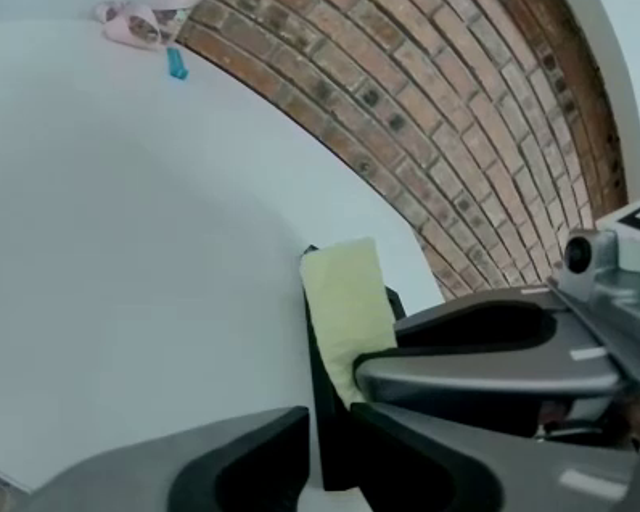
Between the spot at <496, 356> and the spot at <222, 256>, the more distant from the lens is the spot at <222, 256>.
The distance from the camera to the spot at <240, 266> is 0.134m.
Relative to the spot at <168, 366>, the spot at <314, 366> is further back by 0.043m.
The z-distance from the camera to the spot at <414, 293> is 0.308m.
